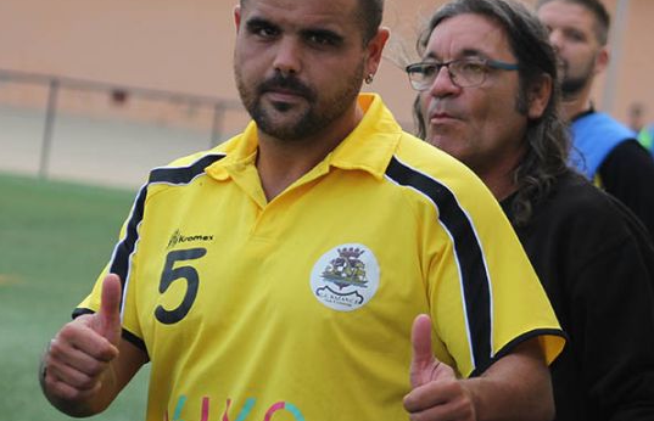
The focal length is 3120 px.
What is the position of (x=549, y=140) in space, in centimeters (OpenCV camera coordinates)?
(55, -17, 763)

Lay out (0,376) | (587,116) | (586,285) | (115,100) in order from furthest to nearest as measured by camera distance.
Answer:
(115,100), (0,376), (587,116), (586,285)

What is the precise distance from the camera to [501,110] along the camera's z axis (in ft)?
25.4

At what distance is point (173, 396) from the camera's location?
5.83 metres

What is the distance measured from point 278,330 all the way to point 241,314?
0.41 ft

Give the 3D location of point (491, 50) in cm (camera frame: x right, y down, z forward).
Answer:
(41, -40, 786)

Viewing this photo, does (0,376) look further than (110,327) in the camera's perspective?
Yes

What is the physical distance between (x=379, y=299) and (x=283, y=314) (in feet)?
0.59

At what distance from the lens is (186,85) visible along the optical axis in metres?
73.5

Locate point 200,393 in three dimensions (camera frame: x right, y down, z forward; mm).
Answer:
(-231, 335, 5694)

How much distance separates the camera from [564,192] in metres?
7.31

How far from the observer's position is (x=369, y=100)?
6271 mm

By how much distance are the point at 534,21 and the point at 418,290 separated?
2.56 metres

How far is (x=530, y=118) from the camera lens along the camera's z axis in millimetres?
7870

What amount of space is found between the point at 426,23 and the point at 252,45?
2.63 meters

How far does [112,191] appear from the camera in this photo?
46792 mm

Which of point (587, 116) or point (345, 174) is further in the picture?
point (587, 116)

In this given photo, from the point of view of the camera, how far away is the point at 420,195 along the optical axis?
564 centimetres

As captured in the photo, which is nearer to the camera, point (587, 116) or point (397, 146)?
point (397, 146)

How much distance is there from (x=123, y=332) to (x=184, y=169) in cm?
34

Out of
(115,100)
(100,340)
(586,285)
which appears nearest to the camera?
(100,340)

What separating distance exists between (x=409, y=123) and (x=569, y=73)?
4786cm

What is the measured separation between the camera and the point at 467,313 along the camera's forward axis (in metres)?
5.53
